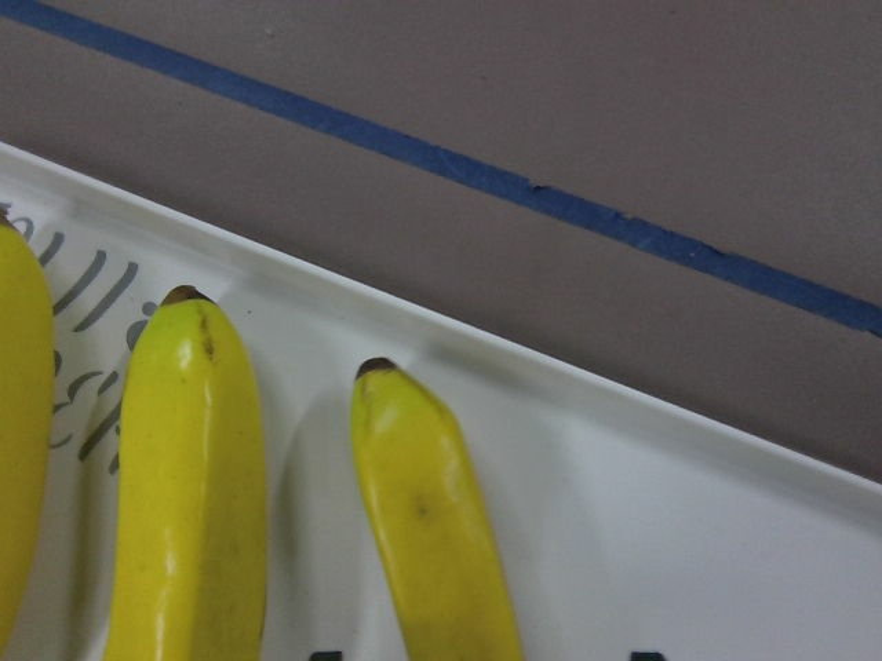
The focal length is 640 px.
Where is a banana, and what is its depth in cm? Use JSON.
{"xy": [418, 481], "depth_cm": 16.3}
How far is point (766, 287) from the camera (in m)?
0.205
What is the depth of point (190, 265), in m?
0.212
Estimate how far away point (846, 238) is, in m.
0.206
